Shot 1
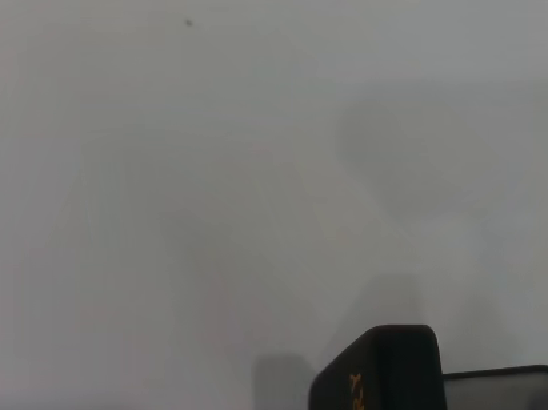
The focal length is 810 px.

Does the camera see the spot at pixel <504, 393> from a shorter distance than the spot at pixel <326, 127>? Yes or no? yes
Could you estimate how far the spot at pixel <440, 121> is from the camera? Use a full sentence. The photo places the spot at pixel <440, 121> at a depth of 33.4 centimeters.
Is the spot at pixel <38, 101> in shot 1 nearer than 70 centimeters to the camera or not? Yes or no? yes
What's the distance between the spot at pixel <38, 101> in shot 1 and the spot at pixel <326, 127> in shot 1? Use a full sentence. The Euclidean distance from the spot at pixel <38, 101> in shot 1 to the spot at pixel <326, 127> in shot 1 measures 11.7 centimeters.
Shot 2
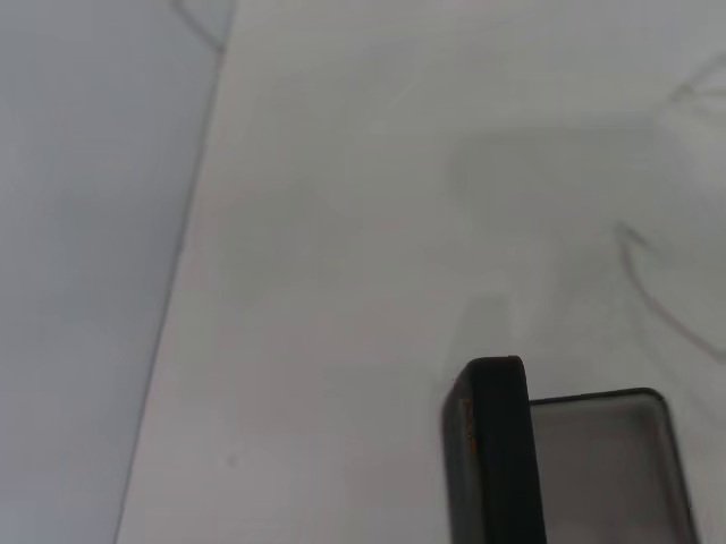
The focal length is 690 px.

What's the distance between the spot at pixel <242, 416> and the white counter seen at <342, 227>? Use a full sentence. The distance of the spot at pixel <242, 416> from the white counter seen at <342, 227> is about 11.9 centimeters.
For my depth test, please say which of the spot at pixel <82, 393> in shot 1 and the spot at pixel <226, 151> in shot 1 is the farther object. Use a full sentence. Of the spot at pixel <82, 393> in shot 1 and the spot at pixel <226, 151> in shot 1, the one farther from the camera is the spot at pixel <226, 151> in shot 1.
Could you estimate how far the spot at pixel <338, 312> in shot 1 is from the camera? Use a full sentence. The photo places the spot at pixel <338, 312> in shot 1 at a depth of 29.5 centimeters.
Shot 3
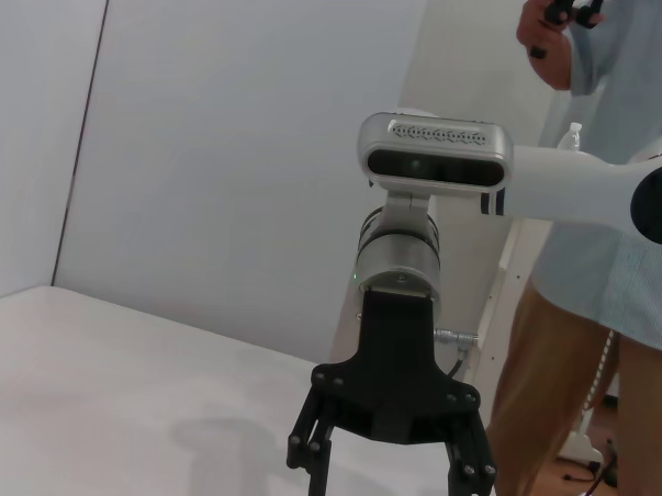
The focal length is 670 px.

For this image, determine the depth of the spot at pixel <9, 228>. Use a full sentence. The camera sees the spot at pixel <9, 228> at a depth of 77.1 centimeters.
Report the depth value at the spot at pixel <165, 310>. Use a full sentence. Along the camera's viewing axis, the spot at pixel <165, 310> is 90.9 centimeters out.
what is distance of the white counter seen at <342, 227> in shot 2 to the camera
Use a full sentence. Along the camera's viewing axis, the white counter seen at <342, 227> in shot 2 is 39.3 centimeters out.
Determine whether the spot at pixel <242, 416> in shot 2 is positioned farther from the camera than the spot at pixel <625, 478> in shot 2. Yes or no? yes
